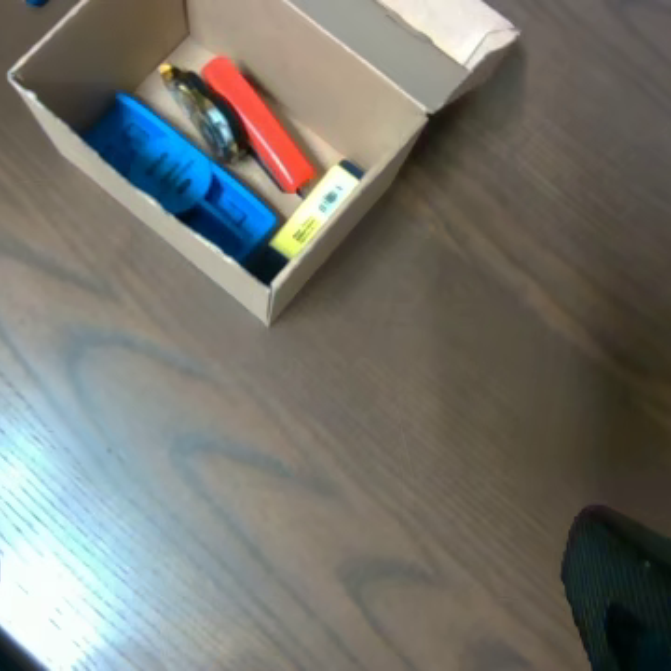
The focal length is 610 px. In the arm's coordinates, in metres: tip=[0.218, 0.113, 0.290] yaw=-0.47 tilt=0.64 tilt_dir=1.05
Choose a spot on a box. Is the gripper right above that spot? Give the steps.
Box: pixel (356, 64)
Spot straight below the gripper: (255, 483)
Offset right in the image: about 0.053 m
Offset up in the image: about 0.232 m
Image right, in the arm's axes = (cos(yaw), sin(yaw)) = (cos(-0.47), sin(-0.47)) = (0.892, -0.453)
Image up, in the arm's axes = (-sin(yaw), cos(yaw)) = (0.453, 0.892)
Move = offset right * image right + offset up * image up = 0.053 * (0.892, -0.453) + 0.232 * (0.453, 0.892) = (0.152, 0.183) m
New position = tip + move = (0.218, 0.113) + (0.152, 0.183) = (0.370, 0.296) m
Distance to move = sqrt(0.152^2 + 0.183^2) = 0.238 m
Lined up (within 0.02 m)? 0.238 >= 0.02, so no
